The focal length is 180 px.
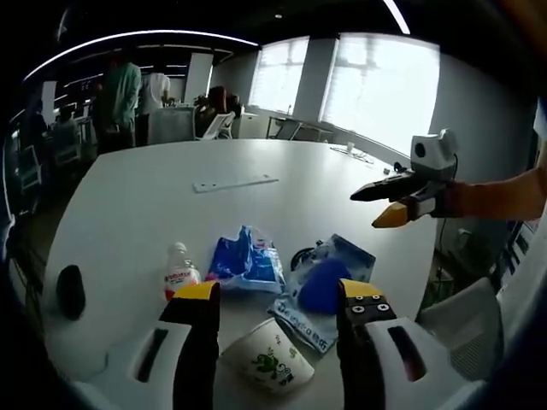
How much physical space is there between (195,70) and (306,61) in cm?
368.0

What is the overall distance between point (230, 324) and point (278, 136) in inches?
68.82

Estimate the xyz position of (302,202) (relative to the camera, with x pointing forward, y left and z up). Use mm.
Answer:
(523, -72, 4)

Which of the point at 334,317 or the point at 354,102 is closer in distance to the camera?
the point at 334,317

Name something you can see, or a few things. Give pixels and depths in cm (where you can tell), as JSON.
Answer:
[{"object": "red-and-white label", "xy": [179, 274], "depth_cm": 18.7}, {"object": "crumpled blue wipes packet", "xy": [245, 261], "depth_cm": 24.5}, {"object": "large white round table", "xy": [282, 183], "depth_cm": 61.6}, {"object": "black computer mouse", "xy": [69, 290]}, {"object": "flat white strip", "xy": [235, 181], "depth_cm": 55.8}]

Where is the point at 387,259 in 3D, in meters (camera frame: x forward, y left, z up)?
(0.366, -0.265, -0.134)

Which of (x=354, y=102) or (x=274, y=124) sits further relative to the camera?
(x=274, y=124)

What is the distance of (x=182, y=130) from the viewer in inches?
53.88

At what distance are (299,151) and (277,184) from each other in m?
0.574

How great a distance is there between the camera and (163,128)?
1255mm

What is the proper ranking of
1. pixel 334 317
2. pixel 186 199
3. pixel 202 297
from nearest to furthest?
1. pixel 202 297
2. pixel 334 317
3. pixel 186 199

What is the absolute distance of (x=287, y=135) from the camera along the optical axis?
5.009ft

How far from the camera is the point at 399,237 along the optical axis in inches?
18.17

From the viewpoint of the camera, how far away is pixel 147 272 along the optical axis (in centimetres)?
22.0

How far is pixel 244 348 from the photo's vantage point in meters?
0.129

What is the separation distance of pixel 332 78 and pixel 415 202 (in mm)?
3099

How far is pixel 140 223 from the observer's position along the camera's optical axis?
30.6cm

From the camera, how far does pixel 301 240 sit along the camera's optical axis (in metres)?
0.377
